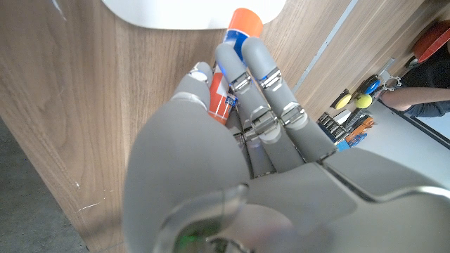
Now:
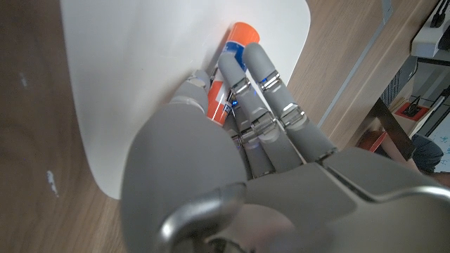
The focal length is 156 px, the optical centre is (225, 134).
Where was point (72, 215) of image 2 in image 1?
[88, 51]
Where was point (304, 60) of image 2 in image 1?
out of view
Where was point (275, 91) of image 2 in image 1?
moved
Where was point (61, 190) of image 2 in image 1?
[65, 11]
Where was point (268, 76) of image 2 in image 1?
moved
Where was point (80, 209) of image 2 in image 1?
[93, 44]
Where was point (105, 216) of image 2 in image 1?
[121, 62]
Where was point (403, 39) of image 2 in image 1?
out of view
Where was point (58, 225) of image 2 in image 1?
[80, 61]
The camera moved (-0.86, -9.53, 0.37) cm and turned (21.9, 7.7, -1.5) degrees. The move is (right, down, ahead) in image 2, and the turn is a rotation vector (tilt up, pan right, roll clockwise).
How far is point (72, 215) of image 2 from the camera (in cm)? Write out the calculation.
Match in image 1: (88, 51)
Lens distortion: small, but non-square pixels can throw off triangulation
Estimated depth ~ 15.6 cm
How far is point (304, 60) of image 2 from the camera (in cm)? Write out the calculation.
Match in image 1: out of view, so can't triangulate
Estimated depth ~ 22.9 cm
